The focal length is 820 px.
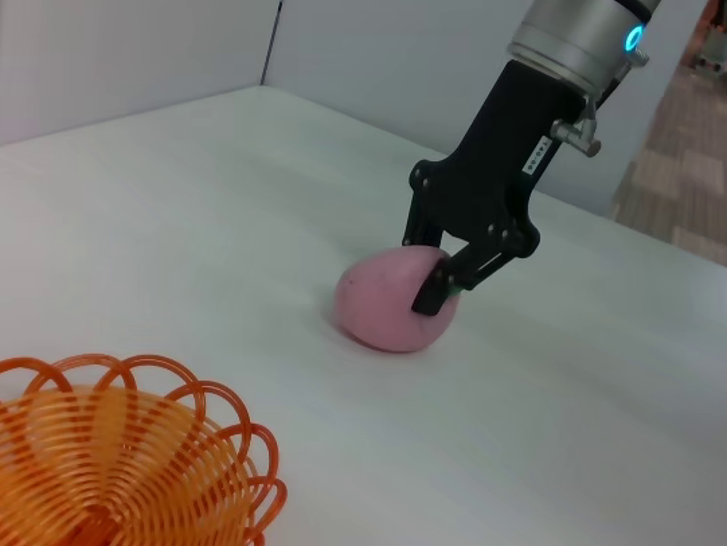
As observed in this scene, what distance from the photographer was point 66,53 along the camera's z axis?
57.3 centimetres

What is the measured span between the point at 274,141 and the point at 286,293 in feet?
0.88

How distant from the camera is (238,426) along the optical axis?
0.974 ft

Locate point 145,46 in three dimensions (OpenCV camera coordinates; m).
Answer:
(-0.173, -0.180, 0.652)

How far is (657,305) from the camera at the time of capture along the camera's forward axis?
24.77 inches

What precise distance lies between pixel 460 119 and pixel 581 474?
19.05 inches

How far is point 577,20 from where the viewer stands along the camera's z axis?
388 mm

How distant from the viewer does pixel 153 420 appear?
30.8 centimetres

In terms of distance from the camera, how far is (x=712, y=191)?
3154 mm

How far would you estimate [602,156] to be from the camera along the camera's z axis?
79.2cm

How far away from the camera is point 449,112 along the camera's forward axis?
822 millimetres

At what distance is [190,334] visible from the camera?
0.42 meters

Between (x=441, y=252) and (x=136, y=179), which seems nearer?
(x=441, y=252)

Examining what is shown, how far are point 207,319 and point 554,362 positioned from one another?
0.21 m

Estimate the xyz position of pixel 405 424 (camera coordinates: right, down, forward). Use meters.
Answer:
(0.020, 0.074, 0.401)

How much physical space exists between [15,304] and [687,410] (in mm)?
381

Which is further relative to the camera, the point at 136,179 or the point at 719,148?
the point at 719,148

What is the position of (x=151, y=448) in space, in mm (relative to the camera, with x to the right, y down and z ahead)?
(-80, 66, 304)

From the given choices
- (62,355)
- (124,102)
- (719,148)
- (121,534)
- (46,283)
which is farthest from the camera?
(719,148)

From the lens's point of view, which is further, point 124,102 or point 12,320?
point 124,102

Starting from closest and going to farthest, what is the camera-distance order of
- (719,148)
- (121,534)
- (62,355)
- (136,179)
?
(121,534) → (62,355) → (136,179) → (719,148)

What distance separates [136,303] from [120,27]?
0.919 ft

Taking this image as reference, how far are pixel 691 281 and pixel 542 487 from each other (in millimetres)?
374
